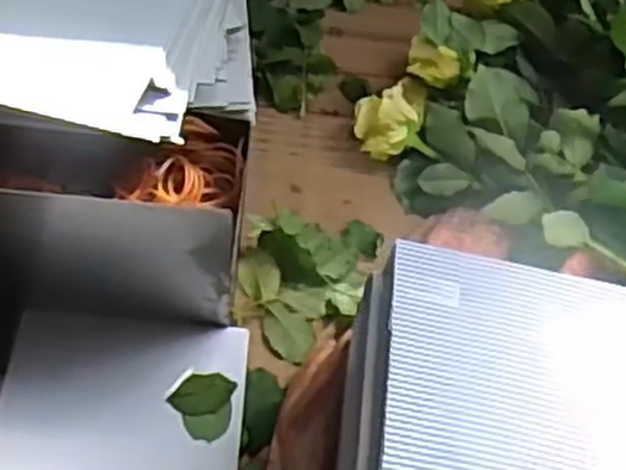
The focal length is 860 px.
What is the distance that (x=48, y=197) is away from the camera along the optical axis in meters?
0.59

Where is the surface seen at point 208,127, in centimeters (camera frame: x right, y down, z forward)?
(-7.7, -7.9, 62.1)

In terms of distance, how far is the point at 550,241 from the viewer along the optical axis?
658 mm

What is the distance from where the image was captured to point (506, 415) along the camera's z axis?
463 mm

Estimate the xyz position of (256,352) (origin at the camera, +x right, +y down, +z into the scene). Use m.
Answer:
(-0.039, 0.080, 0.600)

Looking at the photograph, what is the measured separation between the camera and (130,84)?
55.8cm

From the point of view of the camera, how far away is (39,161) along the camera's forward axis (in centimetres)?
57.5

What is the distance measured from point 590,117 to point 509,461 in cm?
31.2

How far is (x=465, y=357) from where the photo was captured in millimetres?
469

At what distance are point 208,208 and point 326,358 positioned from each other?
134 millimetres

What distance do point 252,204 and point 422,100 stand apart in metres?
0.17

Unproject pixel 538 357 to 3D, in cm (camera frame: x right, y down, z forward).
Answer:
(12.2, 6.5, 47.8)

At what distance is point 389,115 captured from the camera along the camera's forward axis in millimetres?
693

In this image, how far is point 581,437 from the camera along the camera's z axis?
1.522 ft

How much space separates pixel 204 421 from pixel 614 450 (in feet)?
0.83

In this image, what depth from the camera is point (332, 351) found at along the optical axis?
0.61 metres

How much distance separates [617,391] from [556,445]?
0.05m

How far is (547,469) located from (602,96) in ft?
1.11
